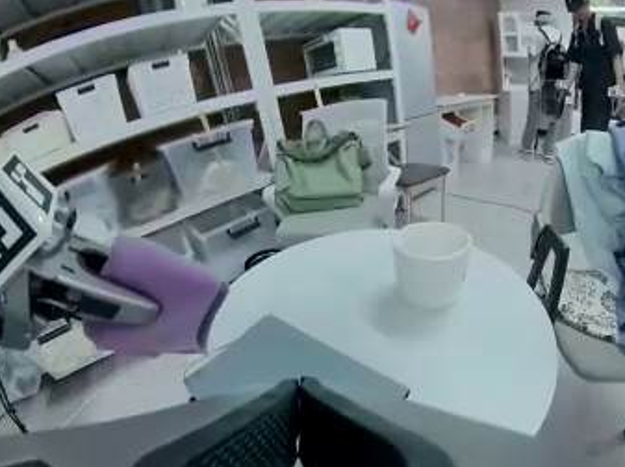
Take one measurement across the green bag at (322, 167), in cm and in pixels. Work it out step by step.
True size ≈ 45.2 cm
Edge pixels: (275, 167), (368, 167)
Apparent size = 368 − 275 = 93 px
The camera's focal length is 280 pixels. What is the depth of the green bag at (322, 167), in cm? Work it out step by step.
Distance = focal length × true size / apparent size = 280 × 45.2 / 93 = 136.1 cm
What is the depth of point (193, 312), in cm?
27.7
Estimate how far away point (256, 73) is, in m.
1.21
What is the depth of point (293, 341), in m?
0.34
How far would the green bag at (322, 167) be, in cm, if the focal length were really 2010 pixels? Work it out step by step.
Distance = focal length × true size / apparent size = 2010 × 45.2 / 93 = 976.9 cm
